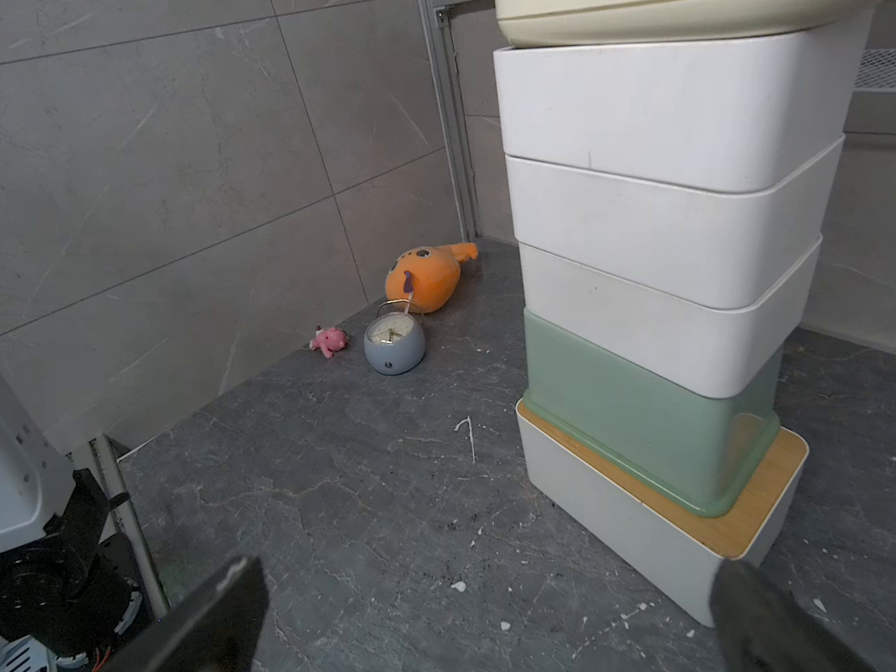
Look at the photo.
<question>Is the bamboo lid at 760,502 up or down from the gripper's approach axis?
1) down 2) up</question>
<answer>1</answer>
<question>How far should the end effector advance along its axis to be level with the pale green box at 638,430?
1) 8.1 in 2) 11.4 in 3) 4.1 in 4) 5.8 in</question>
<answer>1</answer>
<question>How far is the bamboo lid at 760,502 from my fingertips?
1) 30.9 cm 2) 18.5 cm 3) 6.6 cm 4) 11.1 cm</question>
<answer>1</answer>
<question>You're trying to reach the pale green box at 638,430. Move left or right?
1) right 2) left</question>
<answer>1</answer>
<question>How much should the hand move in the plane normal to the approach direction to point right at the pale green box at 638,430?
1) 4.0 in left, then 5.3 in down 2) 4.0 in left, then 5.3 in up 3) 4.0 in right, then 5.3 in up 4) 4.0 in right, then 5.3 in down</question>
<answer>4</answer>
